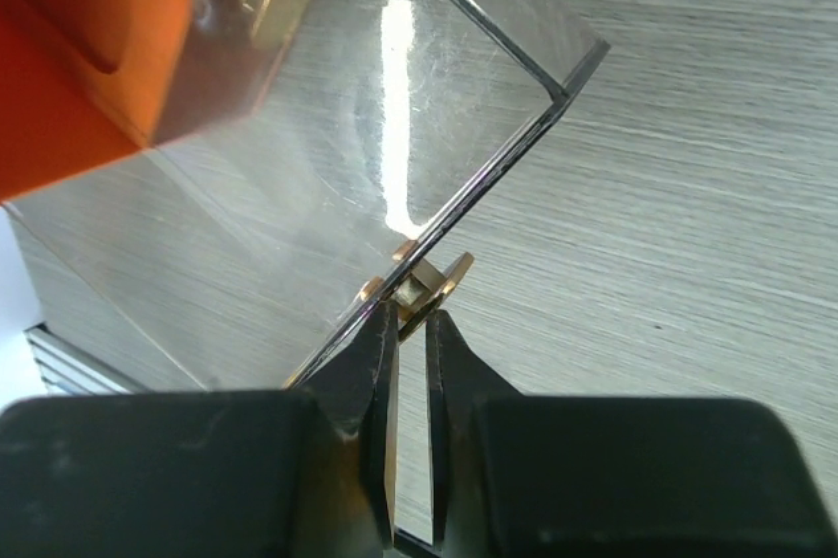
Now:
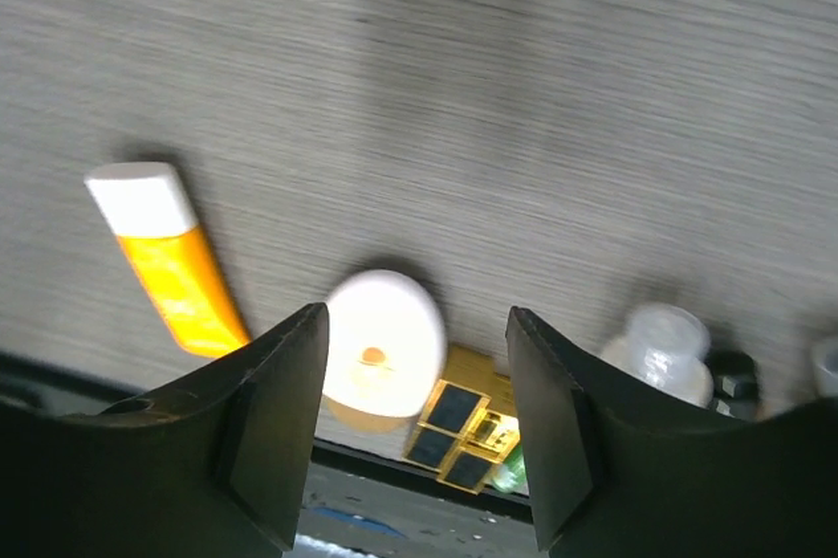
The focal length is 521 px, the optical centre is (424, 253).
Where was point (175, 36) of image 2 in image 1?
[512, 314]
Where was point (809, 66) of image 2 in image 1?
out of view
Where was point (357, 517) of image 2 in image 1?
out of view
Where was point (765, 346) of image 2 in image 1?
out of view
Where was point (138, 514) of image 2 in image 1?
on the gripper
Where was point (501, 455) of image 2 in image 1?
out of view
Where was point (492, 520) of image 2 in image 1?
out of view
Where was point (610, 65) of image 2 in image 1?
out of view
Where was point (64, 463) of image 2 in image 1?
on the gripper
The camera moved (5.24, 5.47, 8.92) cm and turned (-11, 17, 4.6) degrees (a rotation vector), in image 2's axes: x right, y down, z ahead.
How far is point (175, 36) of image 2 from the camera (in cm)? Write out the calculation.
Same point in image 1: (512, 314)
Lens distortion: small
With the camera's turn undone = (512, 314) rotated by (11, -17, -4.6) degrees = (356, 212)
Disparity in x = 356 - 175 = 181 px
Pixels from centre = 356 - 424 = -68 px
Depth = (focal length * move right - pixels from centre * move ahead) / disparity = (521 * 5.24 - (-68) * 8.92) / 181 = (2730.04 - (-606.56)) / 181 = 3336.6 / 181 = 18.4 cm
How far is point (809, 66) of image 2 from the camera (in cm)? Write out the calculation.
Same point in image 1: out of view, so can't triangulate
Estimated depth: about 15.0 cm
